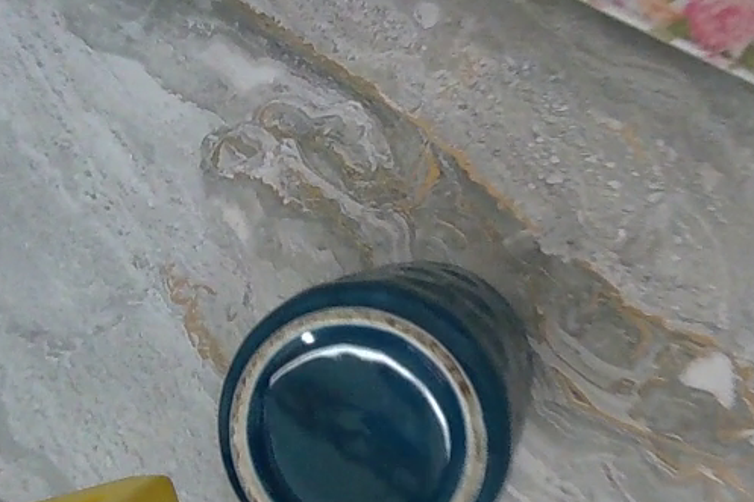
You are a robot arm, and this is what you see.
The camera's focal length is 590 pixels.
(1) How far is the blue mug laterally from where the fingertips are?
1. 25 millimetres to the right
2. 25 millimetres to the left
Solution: 2
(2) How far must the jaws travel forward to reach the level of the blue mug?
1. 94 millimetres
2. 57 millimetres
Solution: 2
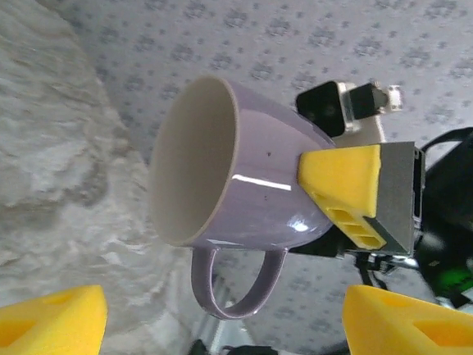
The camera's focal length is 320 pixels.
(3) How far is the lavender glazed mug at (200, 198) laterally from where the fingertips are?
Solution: 14 millimetres to the left
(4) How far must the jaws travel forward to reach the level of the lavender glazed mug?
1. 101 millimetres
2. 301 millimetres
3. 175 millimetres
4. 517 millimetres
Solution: 1
